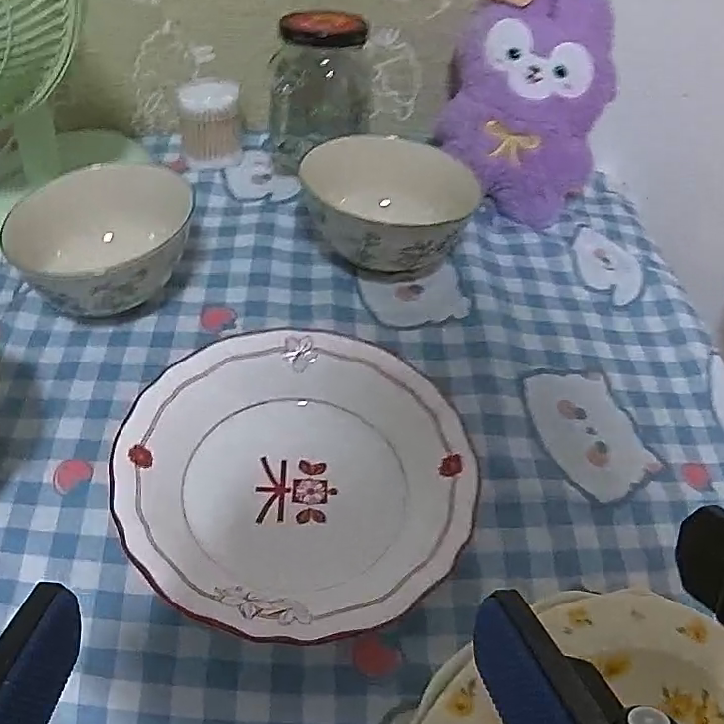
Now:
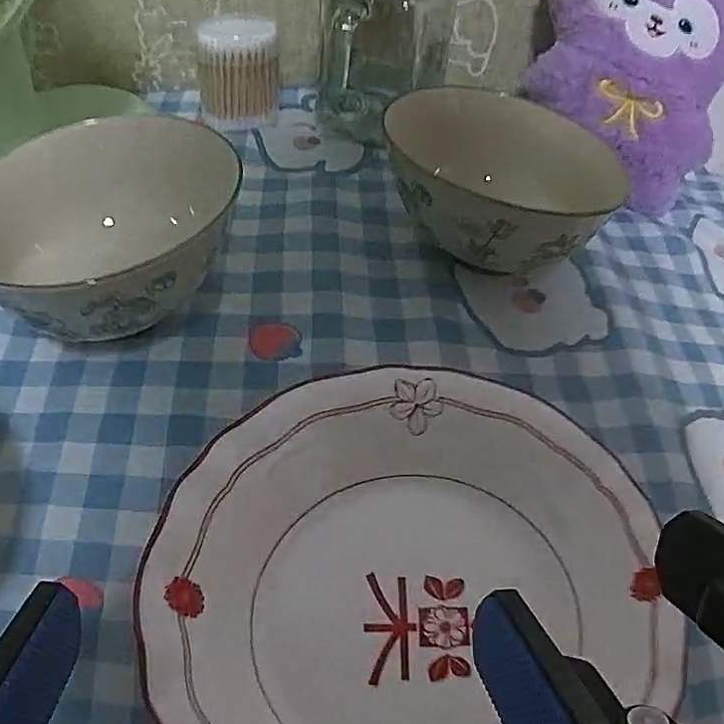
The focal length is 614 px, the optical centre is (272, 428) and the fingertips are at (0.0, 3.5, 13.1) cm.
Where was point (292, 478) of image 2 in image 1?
[214, 397]
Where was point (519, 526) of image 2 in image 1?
[368, 432]
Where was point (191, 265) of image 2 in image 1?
[160, 264]
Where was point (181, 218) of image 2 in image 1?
[157, 234]
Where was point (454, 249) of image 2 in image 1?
[348, 255]
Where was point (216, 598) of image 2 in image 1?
[161, 461]
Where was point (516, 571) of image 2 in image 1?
[364, 460]
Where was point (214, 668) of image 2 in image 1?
[156, 501]
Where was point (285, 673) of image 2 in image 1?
[201, 511]
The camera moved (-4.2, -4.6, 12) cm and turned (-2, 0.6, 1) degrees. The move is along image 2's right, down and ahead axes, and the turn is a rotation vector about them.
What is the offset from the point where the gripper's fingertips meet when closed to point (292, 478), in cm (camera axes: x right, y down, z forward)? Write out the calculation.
Match in image 1: (214, 397)
Lens distortion: small
Without the rotation = (214, 397) rotated by (2, -0.6, -1) degrees = (207, 377)
Parallax in y = 377 − 478 = -101 px
Pixels from centre = 377 − 428 = -51 px
Depth = (focal length × move down − pixels from centre × move ahead) / parallax = (614 × (-4.6) − (-51) × 12) / (-101) = (-2824.4 − (-612)) / (-101) = -2212.4 / (-101) = 21.9 cm
Right of the camera = (x − centre x) × depth / focal length = (292 − 272) × 21.9 / 614 = 0.7 cm
Down from the camera = (y − centre y) × depth / focal length = (478 − 428) × 21.9 / 614 = 1.8 cm
From the fingertips = (right, down, depth) − fingertips = (0.7, 1.8, 21.9) − (0.0, 3.5, 13.1) = (0.7, -1.7, 8.8) cm
Between the fingers? no
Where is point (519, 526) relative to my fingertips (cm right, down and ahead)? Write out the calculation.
Match in image 1: (368, 432)
Lens distortion: too large to triangulate
Depth ≈ 21.1 cm
Right of the camera ≈ 9.1 cm
Down from the camera ≈ 3.6 cm
From the fingertips = (right, down, depth) − fingertips = (9.1, 3.6, 21.1) − (0.0, 3.5, 13.1) = (9.1, 0.1, 8.0) cm
Between the fingers? no
